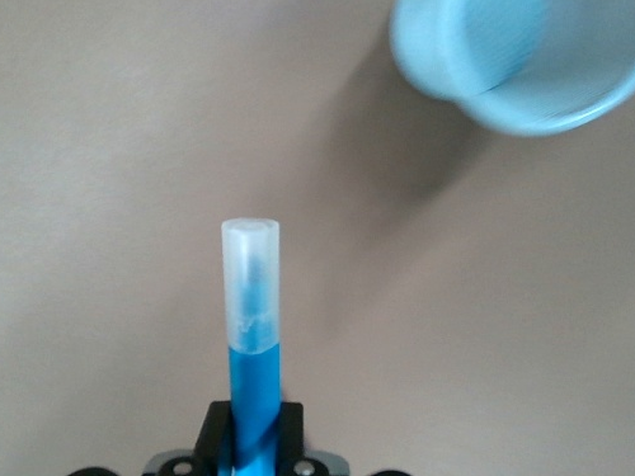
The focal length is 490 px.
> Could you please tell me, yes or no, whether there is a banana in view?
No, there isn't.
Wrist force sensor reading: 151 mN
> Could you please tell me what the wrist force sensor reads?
The wrist force sensor reads 151 mN.
> what is distance of the point at 535,38 to the camera
Roughly is fine.
28 centimetres
> Checking: how far is the blue marker at 252,329 from my camera right now? Roughly is fine.
14 centimetres
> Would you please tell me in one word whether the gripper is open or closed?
Closed
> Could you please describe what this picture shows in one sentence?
A black gripper holds a blue marker-like object with a translucent cap above a plain greyish-beige surface, with a light blue round container at the upper right.
